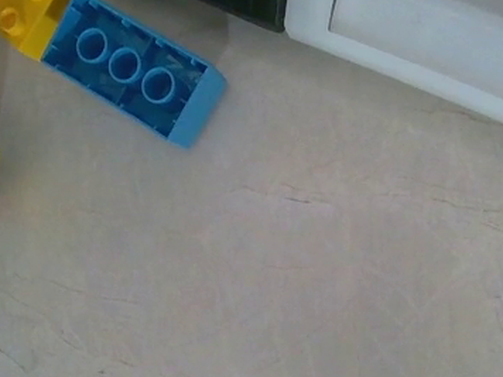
Q: Could the gripper sweep through the whole left half of the photo and hit the blue brick at pixel (120, 60)?
A: Yes.
Q: Should a rope on the blue brick at pixel (120, 60) be pulled rightwards to centre it in the frame?
A: Yes.
